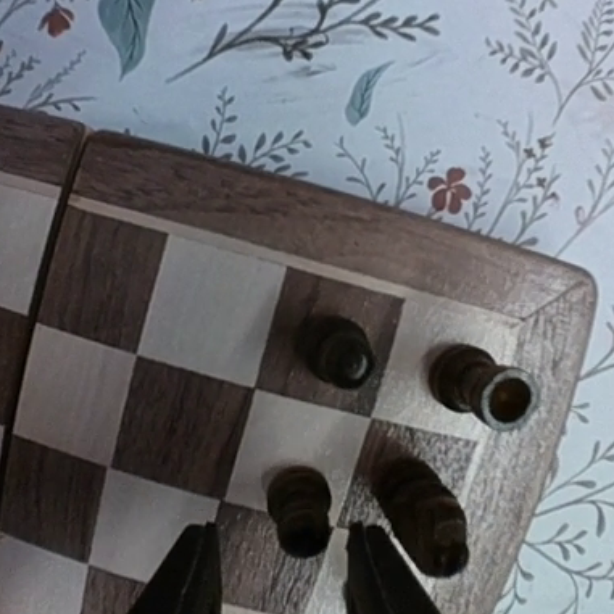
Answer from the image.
the board at 78,308 fingertip range - 75 millimeters
the dark pawn at 298,490 fingertip range - 29 millimeters
